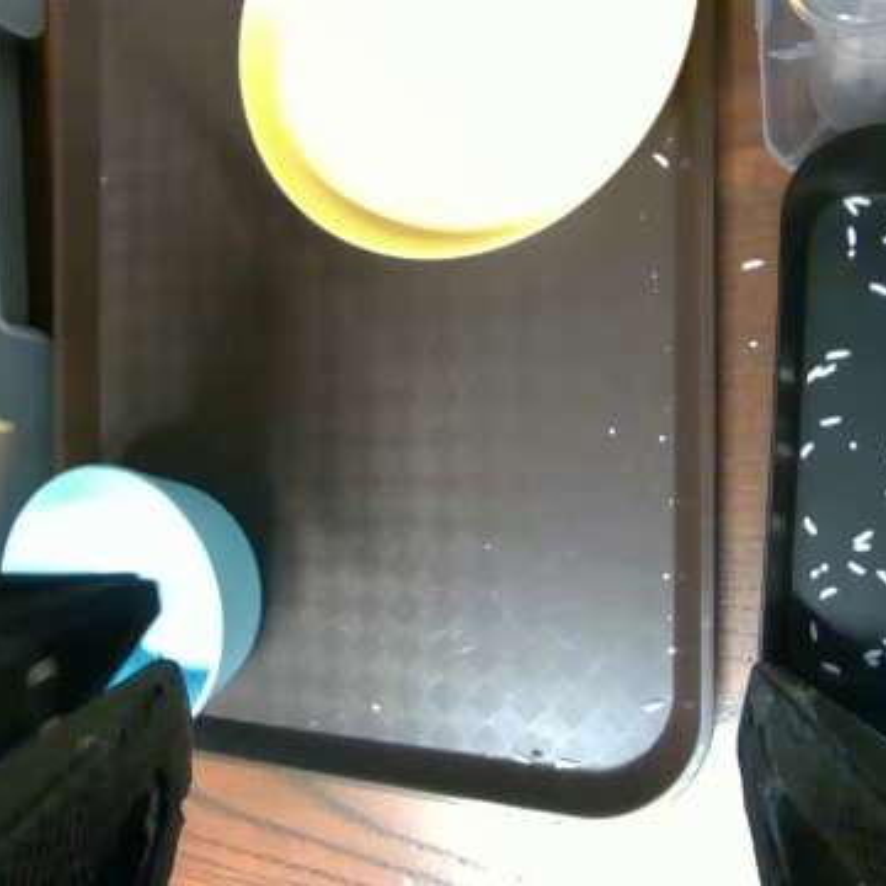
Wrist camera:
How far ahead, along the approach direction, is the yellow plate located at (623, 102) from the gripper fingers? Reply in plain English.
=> I'd say 24.3 centimeters.
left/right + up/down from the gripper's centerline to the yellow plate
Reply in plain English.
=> 6.0 centimeters to the right and 6.3 centimeters up should do it.
